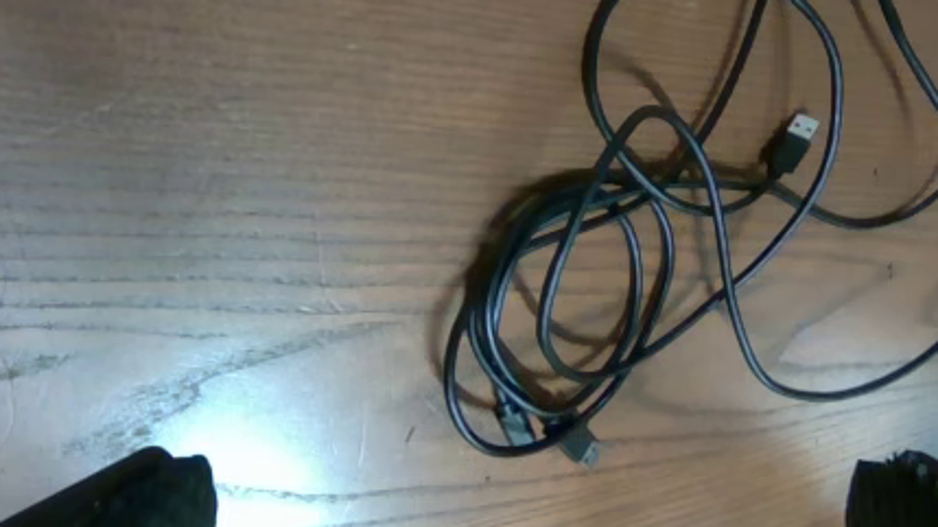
<question>If this photo were flipped upside down, would the tight coil at pixel x=541, y=340 appear above the USB plug at pixel x=799, y=136?
[A] yes
[B] no</question>
<answer>[A]</answer>
<question>In a Cartesian frame with y pointing up over the image, would subtracting the y of the tight coil at pixel x=541, y=340 from the y of the USB plug at pixel x=799, y=136 give a positive or negative number?
[A] negative
[B] positive</question>
<answer>[B]</answer>
<question>On the horizontal interval spanning the centers of the USB plug at pixel x=799, y=136 and the tight coil at pixel x=541, y=340, which end, left or right, is the USB plug at pixel x=799, y=136 at?
[A] right
[B] left</question>
<answer>[A]</answer>
<question>Working left-to-right across the frame, which of the USB plug at pixel x=799, y=136 and the tight coil at pixel x=541, y=340 gets handled last, the tight coil at pixel x=541, y=340 or the USB plug at pixel x=799, y=136?
[A] the USB plug
[B] the tight coil</question>
<answer>[A]</answer>
